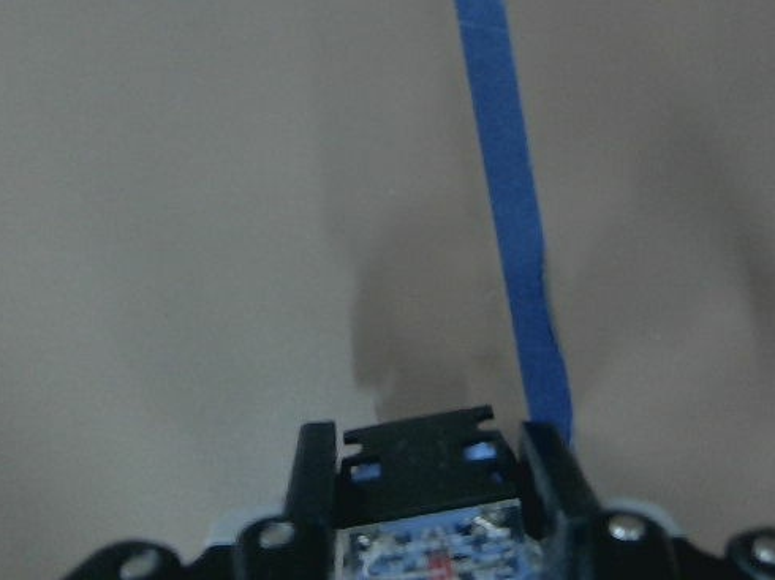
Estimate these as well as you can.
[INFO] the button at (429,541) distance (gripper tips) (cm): 2.5
